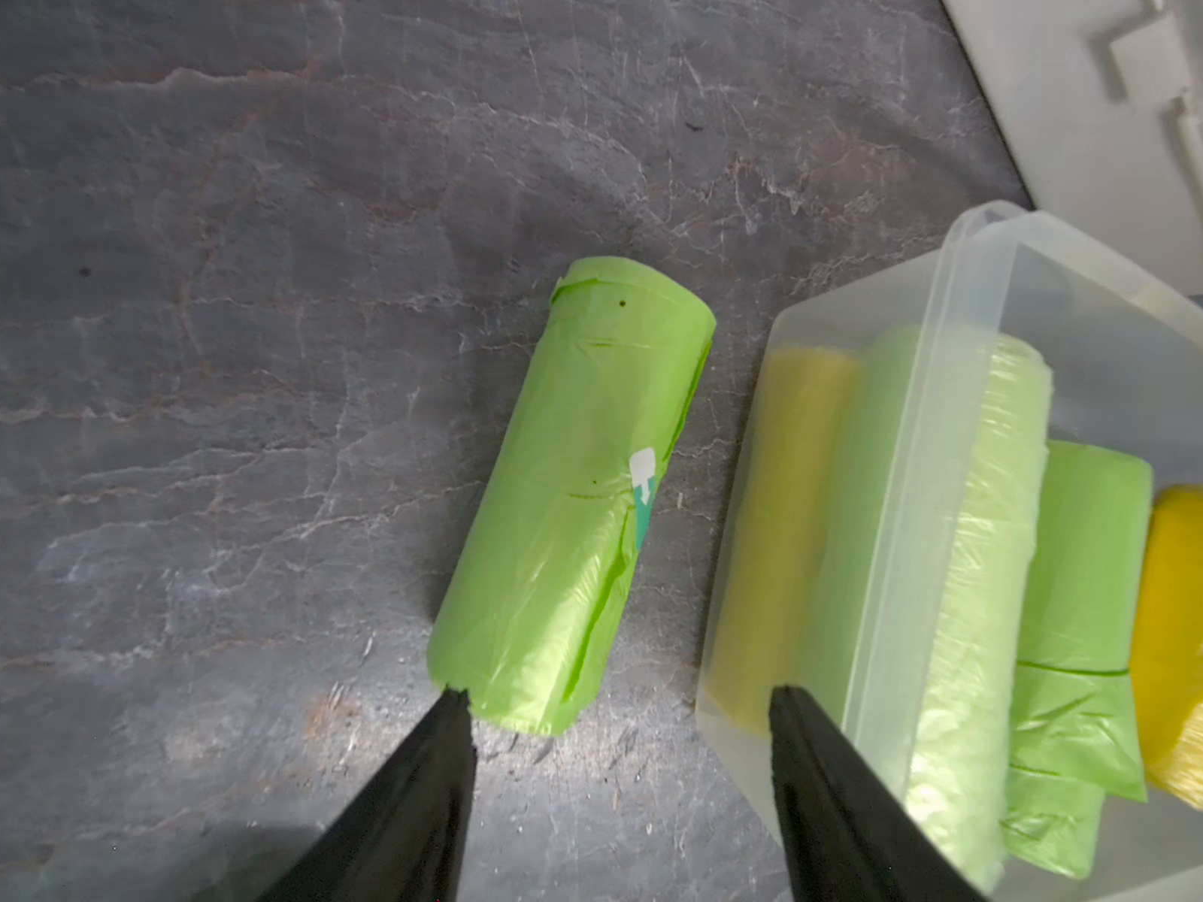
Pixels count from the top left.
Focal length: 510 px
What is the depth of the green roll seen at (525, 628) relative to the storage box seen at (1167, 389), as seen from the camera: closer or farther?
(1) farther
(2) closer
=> 2
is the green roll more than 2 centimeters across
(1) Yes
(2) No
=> 1
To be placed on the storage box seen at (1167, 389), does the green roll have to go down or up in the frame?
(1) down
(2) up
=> 2
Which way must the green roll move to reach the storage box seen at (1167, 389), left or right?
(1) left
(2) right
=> 2
